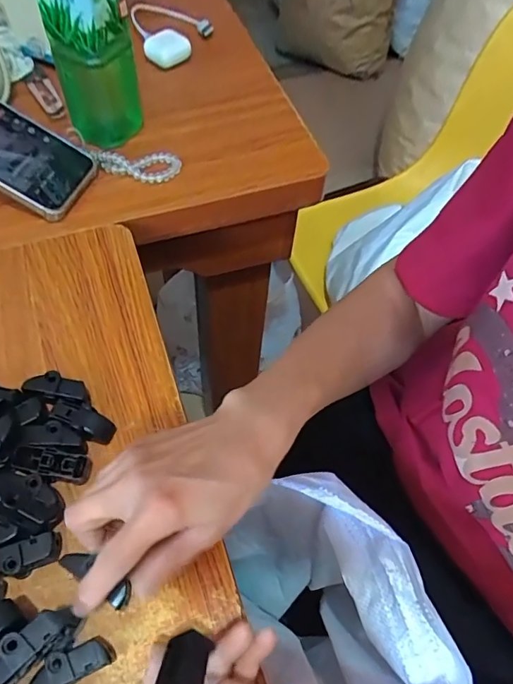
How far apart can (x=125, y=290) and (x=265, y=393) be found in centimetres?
17.2

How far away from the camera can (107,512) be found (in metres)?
0.235

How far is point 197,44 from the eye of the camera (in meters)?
0.600

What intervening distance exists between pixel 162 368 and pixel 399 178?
70.3cm

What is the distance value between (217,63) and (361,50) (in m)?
1.216

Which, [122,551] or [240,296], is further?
[240,296]

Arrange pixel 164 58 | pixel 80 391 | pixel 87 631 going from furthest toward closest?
1. pixel 164 58
2. pixel 80 391
3. pixel 87 631

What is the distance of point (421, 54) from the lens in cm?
115.8

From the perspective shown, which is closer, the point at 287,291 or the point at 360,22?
the point at 287,291

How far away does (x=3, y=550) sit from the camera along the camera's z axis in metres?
0.246

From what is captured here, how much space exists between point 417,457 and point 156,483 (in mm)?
215

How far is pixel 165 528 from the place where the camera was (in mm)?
226

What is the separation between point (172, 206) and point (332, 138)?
4.327 feet

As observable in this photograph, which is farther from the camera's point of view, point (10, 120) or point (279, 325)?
point (279, 325)

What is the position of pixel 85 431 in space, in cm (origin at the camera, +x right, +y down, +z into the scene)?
(-11.8, 6.4, 30.2)

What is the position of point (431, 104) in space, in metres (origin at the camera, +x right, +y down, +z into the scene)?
(0.357, -0.468, 1.174)

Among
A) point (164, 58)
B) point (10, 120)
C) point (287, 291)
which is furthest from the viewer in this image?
point (287, 291)

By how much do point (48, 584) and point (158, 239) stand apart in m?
0.327

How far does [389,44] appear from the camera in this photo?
1.661 meters

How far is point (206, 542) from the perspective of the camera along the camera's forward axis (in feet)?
0.798

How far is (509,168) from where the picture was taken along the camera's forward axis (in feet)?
0.871

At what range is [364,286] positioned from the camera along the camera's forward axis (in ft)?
1.270

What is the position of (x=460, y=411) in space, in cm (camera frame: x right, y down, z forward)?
(12.0, 4.7, 29.1)
